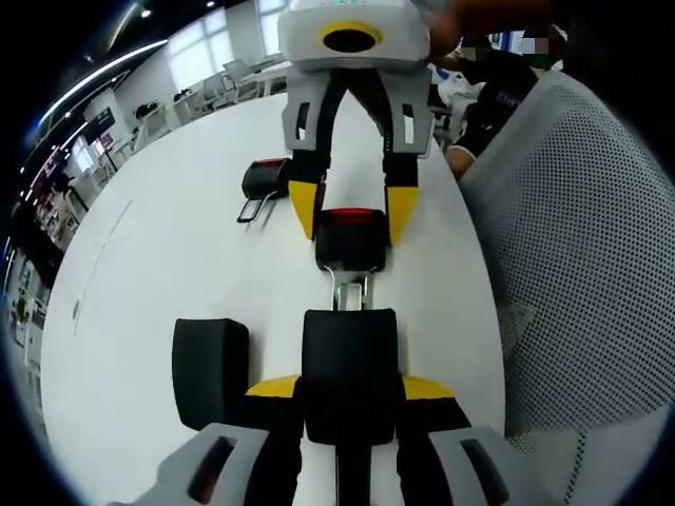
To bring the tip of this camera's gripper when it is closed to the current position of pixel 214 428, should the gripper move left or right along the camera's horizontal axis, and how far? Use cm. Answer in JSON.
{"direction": "left", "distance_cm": 4.7}

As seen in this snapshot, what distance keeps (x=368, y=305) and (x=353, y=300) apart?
11 millimetres

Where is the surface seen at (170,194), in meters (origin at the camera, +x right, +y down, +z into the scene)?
(-0.268, -0.112, 0.250)

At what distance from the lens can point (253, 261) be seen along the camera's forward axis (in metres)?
0.177

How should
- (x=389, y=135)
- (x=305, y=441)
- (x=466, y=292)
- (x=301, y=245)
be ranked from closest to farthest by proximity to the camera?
(x=305, y=441) → (x=389, y=135) → (x=466, y=292) → (x=301, y=245)

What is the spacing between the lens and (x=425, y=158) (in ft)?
0.790

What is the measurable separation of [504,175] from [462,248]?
0.093 m

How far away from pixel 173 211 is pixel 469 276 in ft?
1.132

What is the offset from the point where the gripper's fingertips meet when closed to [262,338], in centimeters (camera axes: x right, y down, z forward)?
(-6.3, -0.9, 2.9)

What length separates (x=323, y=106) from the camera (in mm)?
127

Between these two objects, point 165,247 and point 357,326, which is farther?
point 165,247

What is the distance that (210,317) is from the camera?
15.3 centimetres

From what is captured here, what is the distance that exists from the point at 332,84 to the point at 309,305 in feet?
0.522

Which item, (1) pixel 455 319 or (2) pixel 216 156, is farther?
(2) pixel 216 156

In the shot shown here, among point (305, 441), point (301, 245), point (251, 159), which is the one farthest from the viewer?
point (251, 159)

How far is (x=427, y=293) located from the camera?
155 millimetres

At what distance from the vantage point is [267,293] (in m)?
0.162

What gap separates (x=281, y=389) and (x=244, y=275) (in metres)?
0.109

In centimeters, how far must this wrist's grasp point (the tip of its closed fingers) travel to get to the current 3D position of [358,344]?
2.4

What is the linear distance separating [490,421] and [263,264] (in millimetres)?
212

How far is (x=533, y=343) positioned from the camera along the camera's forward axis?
0.122 m

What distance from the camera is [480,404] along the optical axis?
0.366 feet

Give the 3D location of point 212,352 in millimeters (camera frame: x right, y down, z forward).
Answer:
(-80, 50, 109)

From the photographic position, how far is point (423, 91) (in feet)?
0.346

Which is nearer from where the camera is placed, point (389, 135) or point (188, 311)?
point (389, 135)

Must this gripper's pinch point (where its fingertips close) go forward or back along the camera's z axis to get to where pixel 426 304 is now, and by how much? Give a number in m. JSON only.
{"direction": "forward", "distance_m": 0.036}

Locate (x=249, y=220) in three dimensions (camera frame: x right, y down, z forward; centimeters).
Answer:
(-9.1, -4.4, 19.3)
